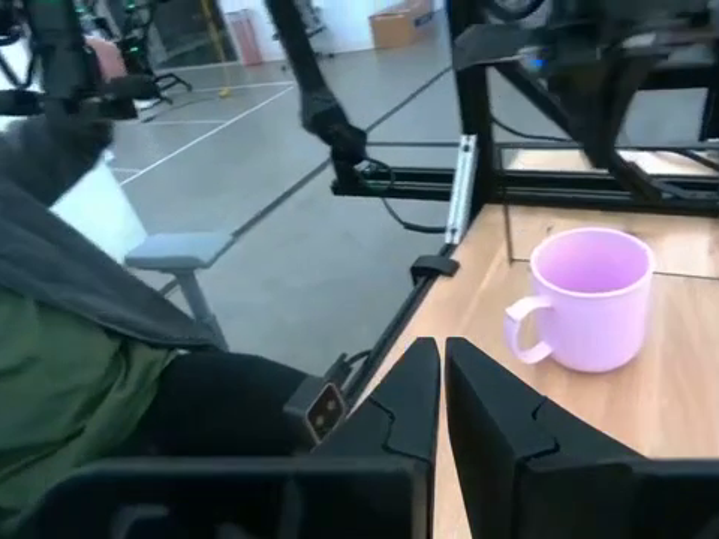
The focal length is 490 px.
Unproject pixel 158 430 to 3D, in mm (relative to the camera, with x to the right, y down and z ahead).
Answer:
(-227, 183, 567)

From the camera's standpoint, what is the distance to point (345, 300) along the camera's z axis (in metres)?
2.00

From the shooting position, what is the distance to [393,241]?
226.4 centimetres

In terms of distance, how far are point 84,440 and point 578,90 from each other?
0.58m

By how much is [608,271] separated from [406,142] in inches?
113.19

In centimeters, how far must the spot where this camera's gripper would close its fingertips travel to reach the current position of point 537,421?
4.3

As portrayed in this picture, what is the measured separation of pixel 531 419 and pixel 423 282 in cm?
53.8

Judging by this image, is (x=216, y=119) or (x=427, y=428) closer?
(x=427, y=428)

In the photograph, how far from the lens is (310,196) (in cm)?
288.4

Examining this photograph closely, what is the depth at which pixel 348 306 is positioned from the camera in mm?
1955

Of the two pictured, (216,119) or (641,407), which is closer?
(641,407)

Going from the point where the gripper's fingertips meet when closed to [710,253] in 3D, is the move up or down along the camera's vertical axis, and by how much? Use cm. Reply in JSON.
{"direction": "up", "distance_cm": 3.7}

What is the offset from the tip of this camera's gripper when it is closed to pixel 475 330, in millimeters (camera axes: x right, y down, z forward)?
(105, 46, 402)

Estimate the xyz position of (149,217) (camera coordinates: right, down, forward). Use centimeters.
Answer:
(-130.5, -32.2, 314.5)

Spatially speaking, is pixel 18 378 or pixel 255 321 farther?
pixel 255 321

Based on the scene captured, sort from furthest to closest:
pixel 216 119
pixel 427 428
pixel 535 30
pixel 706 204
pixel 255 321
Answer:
pixel 216 119
pixel 255 321
pixel 706 204
pixel 535 30
pixel 427 428

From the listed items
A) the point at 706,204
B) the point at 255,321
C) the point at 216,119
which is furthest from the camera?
the point at 216,119

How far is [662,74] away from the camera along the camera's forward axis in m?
0.88

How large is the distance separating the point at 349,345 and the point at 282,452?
50.08 inches

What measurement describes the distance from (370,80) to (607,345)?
14.792ft

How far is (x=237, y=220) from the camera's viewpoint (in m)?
2.81

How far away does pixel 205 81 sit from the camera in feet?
18.64

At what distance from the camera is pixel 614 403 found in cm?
34.7

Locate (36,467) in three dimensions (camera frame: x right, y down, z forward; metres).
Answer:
(-0.329, 0.204, 0.522)

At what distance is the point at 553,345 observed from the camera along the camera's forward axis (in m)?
0.38

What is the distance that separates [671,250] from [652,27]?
13.23 inches

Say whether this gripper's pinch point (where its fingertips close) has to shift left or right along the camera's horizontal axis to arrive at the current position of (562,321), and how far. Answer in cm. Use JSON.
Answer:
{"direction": "right", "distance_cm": 13.7}
